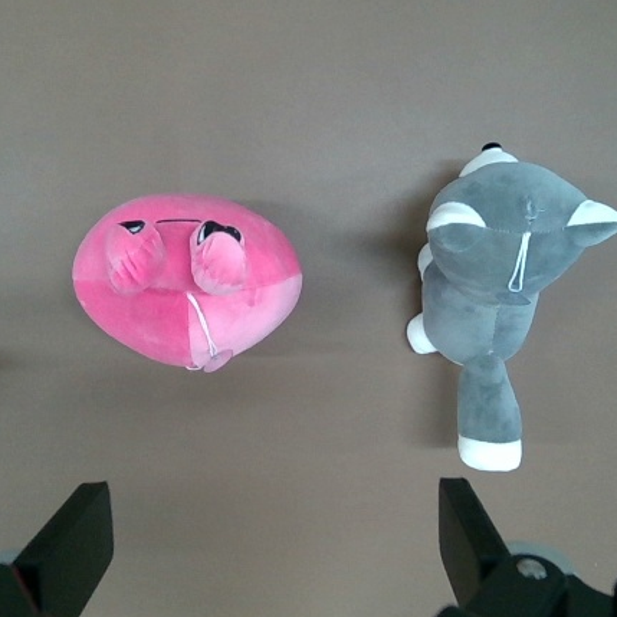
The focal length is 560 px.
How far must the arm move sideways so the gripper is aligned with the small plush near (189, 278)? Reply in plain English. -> The arm's lateral step to align the jaws with the small plush near (189, 278) is 7.4 cm to the left.
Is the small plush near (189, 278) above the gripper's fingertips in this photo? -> Yes.
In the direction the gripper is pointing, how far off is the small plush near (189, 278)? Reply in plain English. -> Along the tool axis, the small plush near (189, 278) sits beyond the tool tip by 23.6 cm.
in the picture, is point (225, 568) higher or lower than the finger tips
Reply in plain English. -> In the picture, point (225, 568) appears lower than the finger tips.
